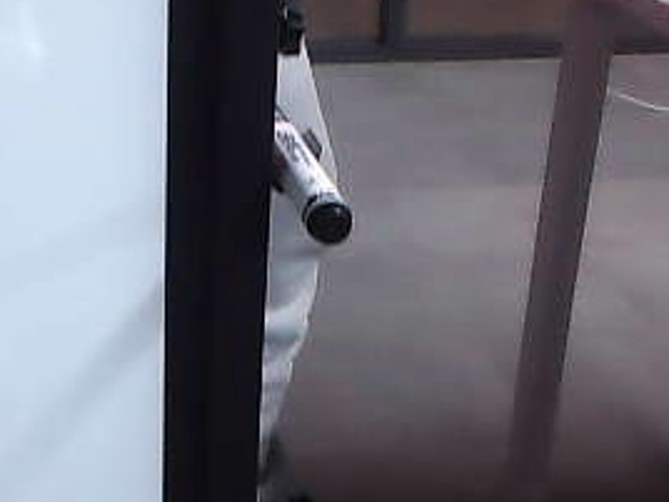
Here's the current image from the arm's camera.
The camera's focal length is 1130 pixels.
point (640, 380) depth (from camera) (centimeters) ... 190.2
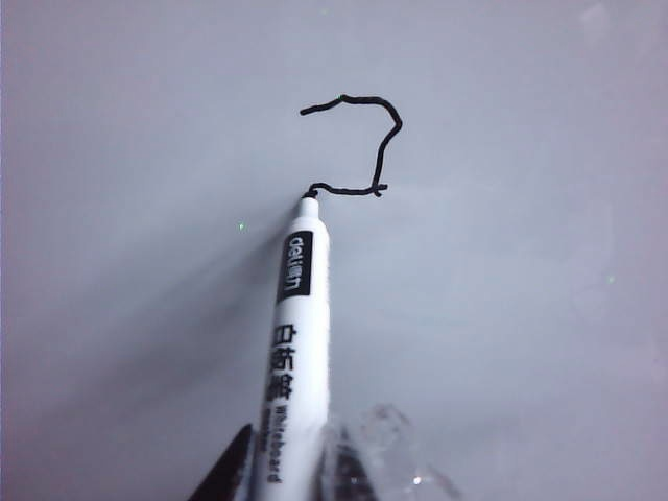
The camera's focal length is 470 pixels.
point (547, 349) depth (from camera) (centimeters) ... 16.3
